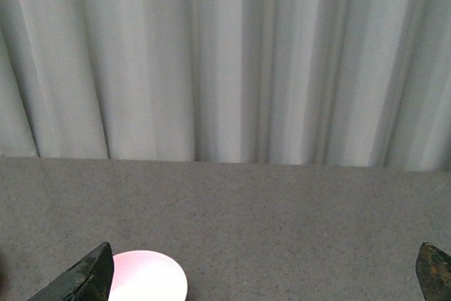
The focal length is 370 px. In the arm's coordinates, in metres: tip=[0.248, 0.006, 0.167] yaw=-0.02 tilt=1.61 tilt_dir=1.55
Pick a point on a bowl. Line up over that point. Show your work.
Bowl: at (148, 300)
Going straight down, the gripper lands: below the picture
Error right in the picture ≈ -0.110 m
Error up in the picture ≈ 0.241 m
Picture right, in the arm's axes = (cos(yaw), sin(yaw)) = (cos(-0.02), sin(-0.02)) = (1.000, -0.020)
Picture up, in the arm's axes = (-sin(yaw), cos(yaw)) = (0.020, 1.000)
Move = error right · picture right + error up · picture up = -0.110 · (1.000, -0.020) + 0.241 · (0.020, 1.000) = (-0.105, 0.243) m
Goal = tip + move = (0.248, 0.006) + (-0.105, 0.243) = (0.143, 0.249) m
Length of the move = √((-0.105)² + 0.243²) = 0.265 m
Already lined up (within 0.02 m)? 0.265 ≥ 0.02, so no
